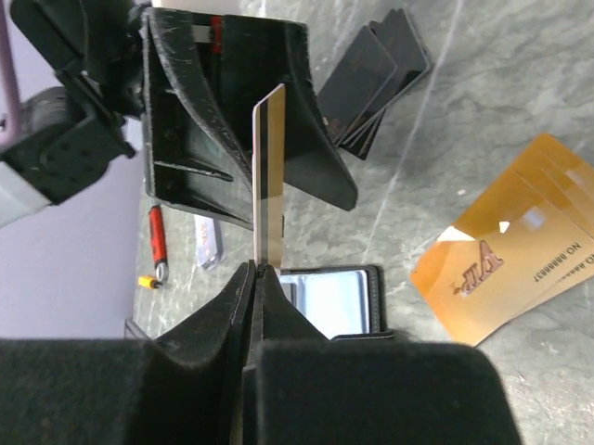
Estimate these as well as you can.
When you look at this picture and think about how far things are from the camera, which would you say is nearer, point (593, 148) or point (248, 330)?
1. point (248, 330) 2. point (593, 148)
1. point (248, 330)
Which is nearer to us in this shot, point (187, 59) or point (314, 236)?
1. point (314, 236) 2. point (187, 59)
2. point (187, 59)
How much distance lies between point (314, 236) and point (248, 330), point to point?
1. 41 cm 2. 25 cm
2. 25 cm
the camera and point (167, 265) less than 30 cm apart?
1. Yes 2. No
2. No
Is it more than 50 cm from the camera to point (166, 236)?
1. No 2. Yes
2. Yes
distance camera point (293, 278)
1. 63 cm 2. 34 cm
2. 34 cm
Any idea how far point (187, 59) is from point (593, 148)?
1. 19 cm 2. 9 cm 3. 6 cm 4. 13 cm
1. 19 cm
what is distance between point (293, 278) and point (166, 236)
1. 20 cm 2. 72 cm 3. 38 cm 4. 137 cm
3. 38 cm
